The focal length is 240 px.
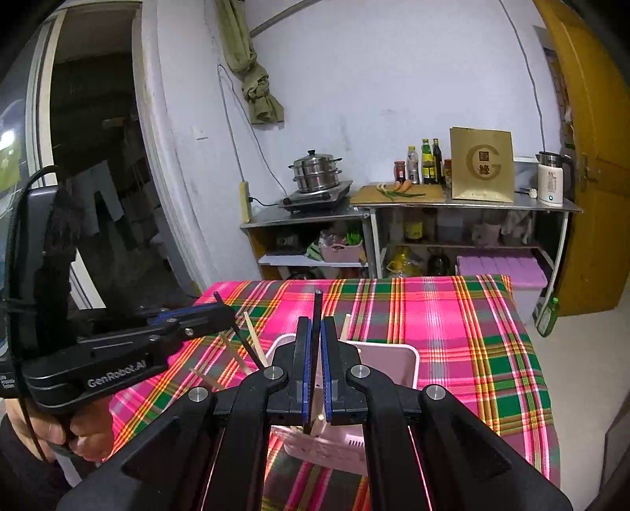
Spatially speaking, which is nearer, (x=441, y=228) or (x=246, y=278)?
(x=441, y=228)

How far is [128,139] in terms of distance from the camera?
1.940 metres

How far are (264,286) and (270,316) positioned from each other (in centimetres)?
13.5

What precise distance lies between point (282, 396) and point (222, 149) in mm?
1378

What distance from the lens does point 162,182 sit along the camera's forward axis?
39.47 inches

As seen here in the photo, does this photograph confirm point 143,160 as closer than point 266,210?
No

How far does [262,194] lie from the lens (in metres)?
1.489

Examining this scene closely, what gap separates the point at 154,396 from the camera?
34.6 cm

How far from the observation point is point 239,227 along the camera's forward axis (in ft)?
4.420

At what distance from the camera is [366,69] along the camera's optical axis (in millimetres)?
1063

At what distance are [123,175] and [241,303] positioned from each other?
2.712 metres

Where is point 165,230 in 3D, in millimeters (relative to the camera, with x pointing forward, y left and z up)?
(1648, 1164, 266)

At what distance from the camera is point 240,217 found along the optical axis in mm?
1342

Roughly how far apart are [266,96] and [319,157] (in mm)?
651

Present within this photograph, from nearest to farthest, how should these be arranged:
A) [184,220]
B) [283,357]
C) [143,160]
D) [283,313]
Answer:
[283,357] < [283,313] < [184,220] < [143,160]

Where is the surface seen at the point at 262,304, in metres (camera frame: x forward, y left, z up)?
(0.565, 0.121, -0.097)

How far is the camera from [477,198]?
84.4cm
